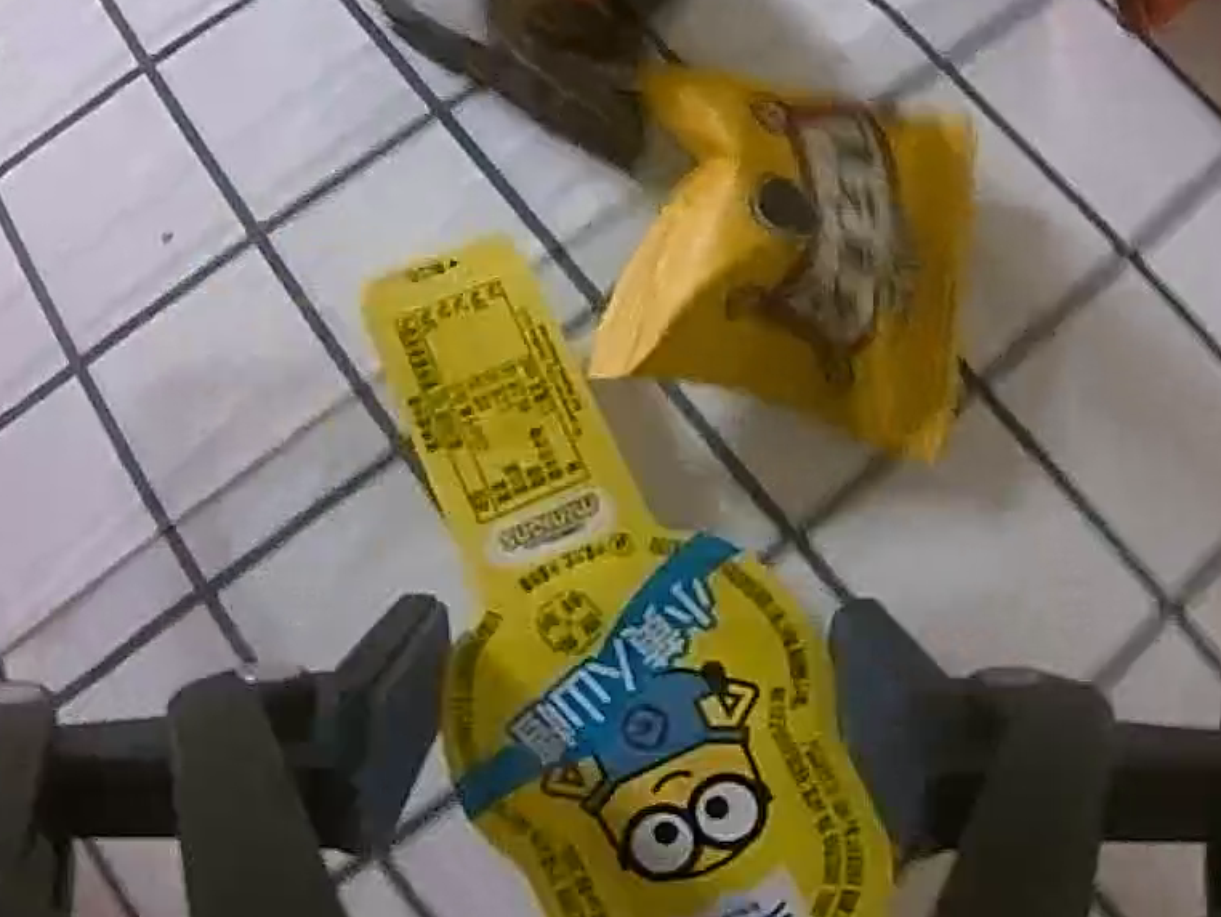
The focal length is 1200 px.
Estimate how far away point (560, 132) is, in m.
0.20
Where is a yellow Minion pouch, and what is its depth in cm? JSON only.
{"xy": [668, 746], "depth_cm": 12.9}
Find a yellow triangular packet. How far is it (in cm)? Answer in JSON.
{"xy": [800, 265], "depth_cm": 17.1}
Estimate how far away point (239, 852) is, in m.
0.07
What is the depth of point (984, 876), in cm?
6.4
